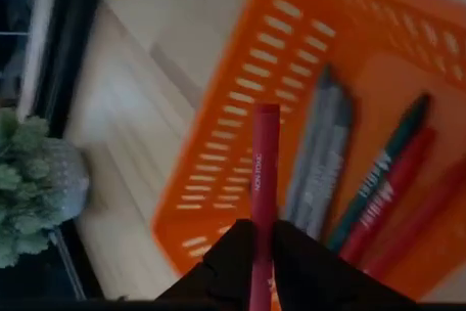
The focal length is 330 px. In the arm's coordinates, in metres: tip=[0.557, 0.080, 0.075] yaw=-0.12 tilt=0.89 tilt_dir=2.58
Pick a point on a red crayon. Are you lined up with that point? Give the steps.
Red crayon: at (403, 173)
Spot straight below the gripper: (364, 219)
Error right in the picture: about 0.017 m
Error up in the picture: about 0.021 m
Picture right, in the arm's axes = (cos(yaw), sin(yaw)) = (cos(-0.12), sin(-0.12)) = (0.993, -0.120)
Picture up, in the arm's axes = (-sin(yaw), cos(yaw)) = (0.120, 0.993)
Move = error right * picture right + error up * picture up = 0.017 * (0.993, -0.120) + 0.021 * (0.120, 0.993) = (0.019, 0.019) m
Target = tip + move = (0.557, 0.080) + (0.019, 0.019) = (0.576, 0.099) m
Length of the move = sqrt(0.019^2 + 0.019^2) = 0.027 m
Lined up (within 0.02 m)? 0.027 >= 0.02, so no
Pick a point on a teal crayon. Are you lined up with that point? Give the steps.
Teal crayon: at (410, 126)
Spot straight below the gripper: (364, 219)
Error right in the picture: about 0.019 m
Error up in the picture: about 0.042 m
Picture right, in the arm's axes = (cos(yaw), sin(yaw)) = (cos(-0.12), sin(-0.12)) = (0.993, -0.120)
Picture up, in the arm's axes = (-sin(yaw), cos(yaw)) = (0.120, 0.993)
Move = error right * picture right + error up * picture up = 0.019 * (0.993, -0.120) + 0.042 * (0.120, 0.993) = (0.024, 0.039) m
Target = tip + move = (0.557, 0.080) + (0.024, 0.039) = (0.581, 0.119) m
Length of the move = sqrt(0.024^2 + 0.039^2) = 0.046 m
Lined up (within 0.02 m)? 0.046 >= 0.02, so no
